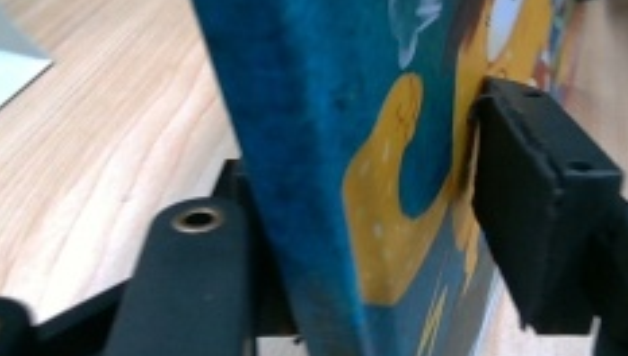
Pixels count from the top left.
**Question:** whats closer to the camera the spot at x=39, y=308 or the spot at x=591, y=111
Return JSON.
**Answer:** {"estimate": "spot at x=39, y=308"}

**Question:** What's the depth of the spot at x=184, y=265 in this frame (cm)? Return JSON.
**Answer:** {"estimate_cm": 6.9}

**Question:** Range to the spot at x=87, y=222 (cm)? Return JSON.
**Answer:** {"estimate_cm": 23.7}

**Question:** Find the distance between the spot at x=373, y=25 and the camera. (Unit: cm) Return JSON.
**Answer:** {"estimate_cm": 6.2}

